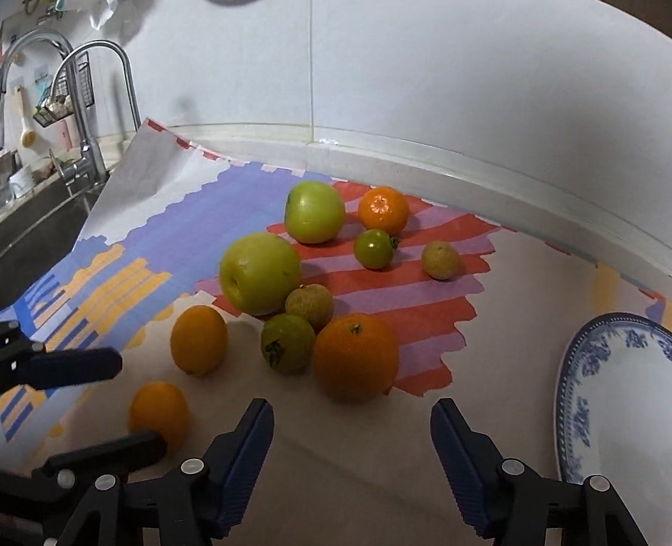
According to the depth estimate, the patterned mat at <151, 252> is 26 cm from the camera.
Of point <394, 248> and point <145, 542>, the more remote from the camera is point <394, 248>.
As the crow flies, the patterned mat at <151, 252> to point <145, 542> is 24 cm.
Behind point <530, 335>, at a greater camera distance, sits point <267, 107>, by 17 cm.
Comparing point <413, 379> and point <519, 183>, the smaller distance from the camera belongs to point <413, 379>.
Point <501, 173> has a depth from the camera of 25 cm.
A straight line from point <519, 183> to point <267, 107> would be 29 cm long.
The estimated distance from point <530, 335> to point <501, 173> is 15 cm.
